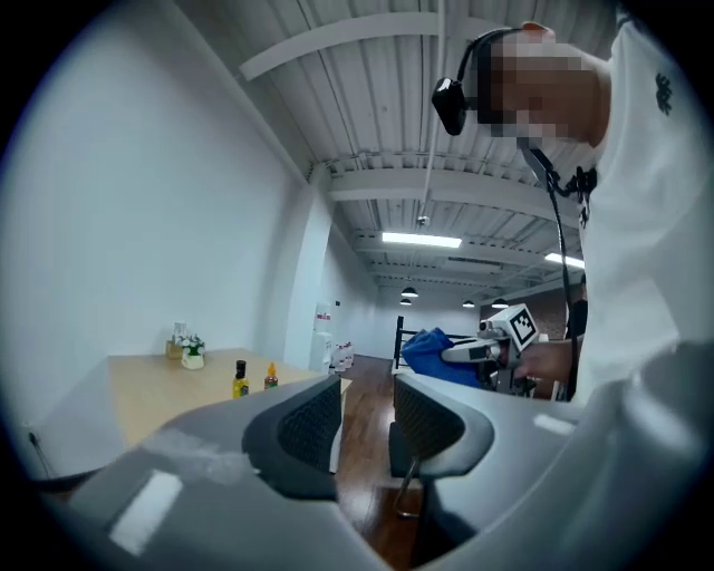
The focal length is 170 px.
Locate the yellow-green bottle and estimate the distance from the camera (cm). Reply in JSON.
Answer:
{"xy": [241, 378], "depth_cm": 45.0}

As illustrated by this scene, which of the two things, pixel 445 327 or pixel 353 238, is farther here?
pixel 445 327

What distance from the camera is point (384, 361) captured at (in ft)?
14.003

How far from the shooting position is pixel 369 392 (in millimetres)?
2327

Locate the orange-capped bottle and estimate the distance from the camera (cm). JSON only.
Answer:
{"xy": [269, 378], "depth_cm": 57.9}

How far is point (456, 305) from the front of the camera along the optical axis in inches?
177.07

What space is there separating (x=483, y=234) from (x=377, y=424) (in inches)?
138.92

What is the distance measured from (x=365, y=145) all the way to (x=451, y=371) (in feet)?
7.143

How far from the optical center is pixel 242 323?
1245 mm

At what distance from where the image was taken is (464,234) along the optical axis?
2886 millimetres

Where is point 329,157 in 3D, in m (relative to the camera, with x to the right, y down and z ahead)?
(-0.376, -1.621, 1.764)

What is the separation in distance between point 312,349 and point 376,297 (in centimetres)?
308.5

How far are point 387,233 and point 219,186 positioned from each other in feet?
6.675

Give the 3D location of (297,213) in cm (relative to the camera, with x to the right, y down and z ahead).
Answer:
(-69.5, -83.3, 171.6)

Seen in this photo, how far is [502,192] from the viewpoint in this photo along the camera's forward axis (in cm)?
144.0

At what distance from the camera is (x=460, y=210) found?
2.277 meters

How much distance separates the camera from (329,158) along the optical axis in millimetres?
1777

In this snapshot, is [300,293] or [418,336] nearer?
[418,336]
